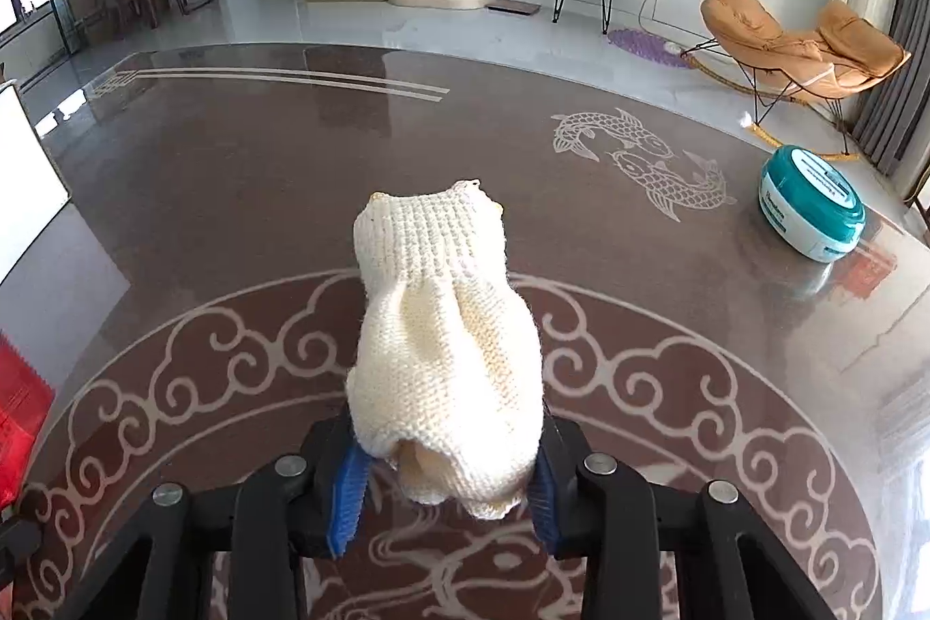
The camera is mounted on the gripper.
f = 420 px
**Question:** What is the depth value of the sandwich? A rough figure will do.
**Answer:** I'd need a view that shows the sandwich, and this one doesn't.

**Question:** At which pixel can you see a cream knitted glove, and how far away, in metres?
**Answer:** (x=444, y=356), 0.09 m

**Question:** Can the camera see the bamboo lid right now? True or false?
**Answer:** False

